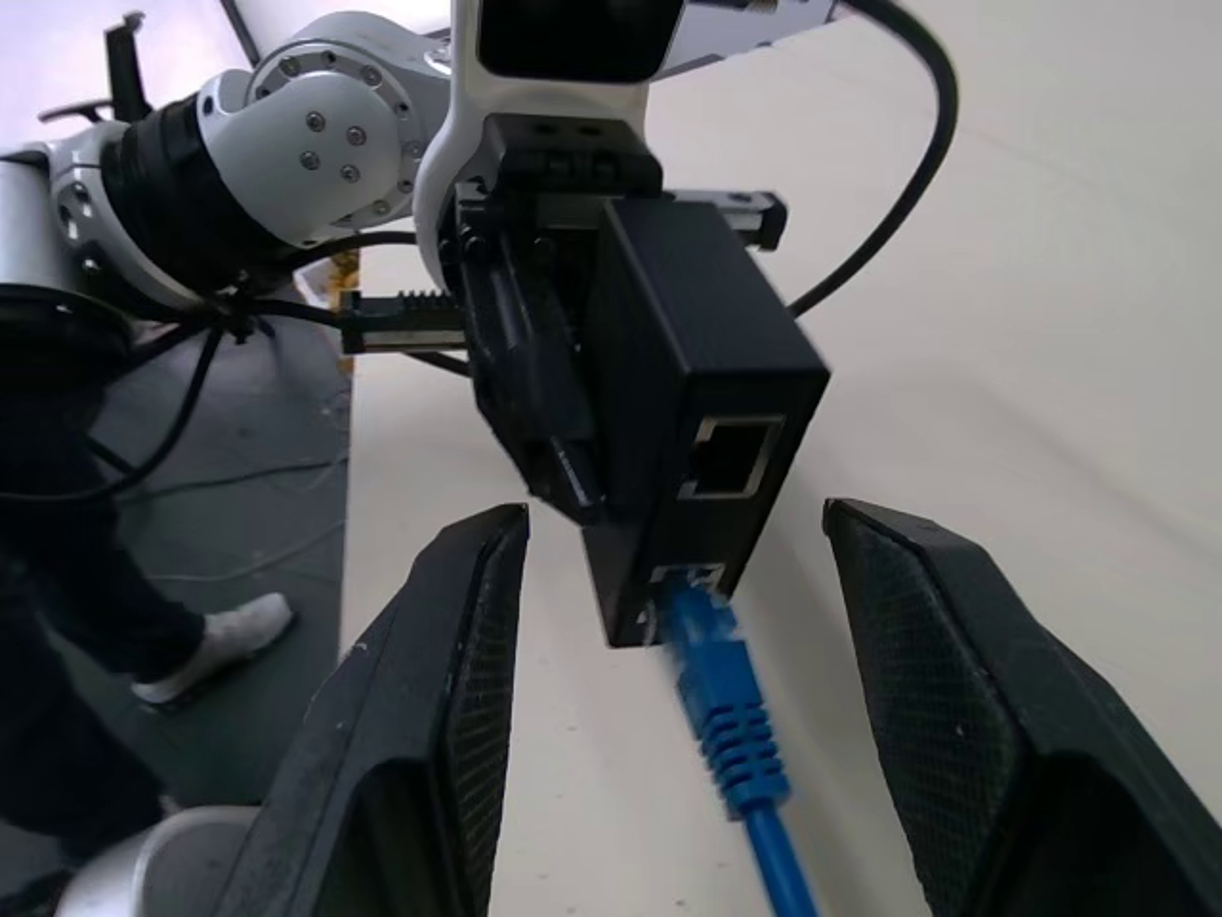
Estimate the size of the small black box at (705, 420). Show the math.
Physical size ≈ 5.8 cm
Endpoints: (701, 206), (708, 580)
Size in pixels = √((708 - 701)² + (580 - 206)²) = 374 px
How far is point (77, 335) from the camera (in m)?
0.224
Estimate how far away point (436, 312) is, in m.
0.181
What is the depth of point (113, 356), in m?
0.237
